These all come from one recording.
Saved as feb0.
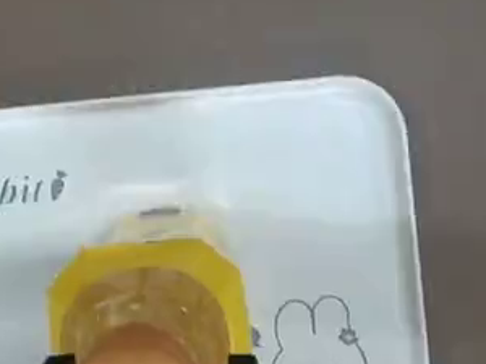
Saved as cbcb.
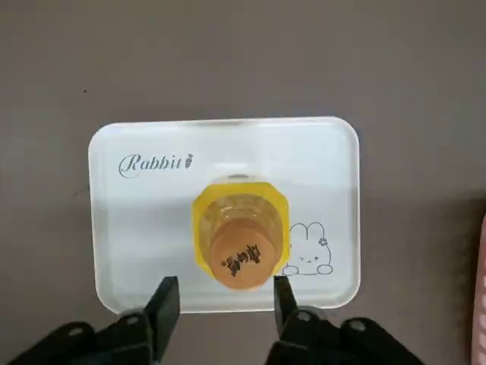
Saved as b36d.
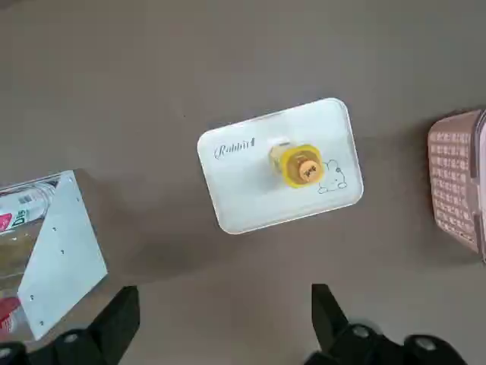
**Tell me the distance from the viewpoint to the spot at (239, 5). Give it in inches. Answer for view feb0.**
13.7 in or so.

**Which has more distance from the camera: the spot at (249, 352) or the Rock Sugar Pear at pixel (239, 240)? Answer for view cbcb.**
The spot at (249, 352) is further.

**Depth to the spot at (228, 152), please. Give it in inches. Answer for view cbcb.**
The camera is 13.3 in from the spot at (228, 152).

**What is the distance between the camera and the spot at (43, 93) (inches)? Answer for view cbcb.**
Somewhere near 13.2 in.

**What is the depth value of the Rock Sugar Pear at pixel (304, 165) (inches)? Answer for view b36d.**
The Rock Sugar Pear at pixel (304, 165) sits about 15.2 in away.

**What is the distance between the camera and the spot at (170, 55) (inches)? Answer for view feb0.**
Maybe 13.6 in.

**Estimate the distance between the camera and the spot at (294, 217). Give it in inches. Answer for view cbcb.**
The camera is 13.5 in from the spot at (294, 217).

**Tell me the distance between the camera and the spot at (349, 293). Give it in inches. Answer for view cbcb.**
I'd estimate 13.6 in.

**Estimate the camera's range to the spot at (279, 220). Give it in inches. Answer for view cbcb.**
Roughly 6.4 in from the viewpoint.

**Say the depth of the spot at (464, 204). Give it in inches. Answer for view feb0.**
I'd say 14.1 in.

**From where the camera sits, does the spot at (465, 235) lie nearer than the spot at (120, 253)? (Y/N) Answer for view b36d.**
Y

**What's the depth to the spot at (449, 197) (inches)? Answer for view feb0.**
It's roughly 14.1 in from the lens.

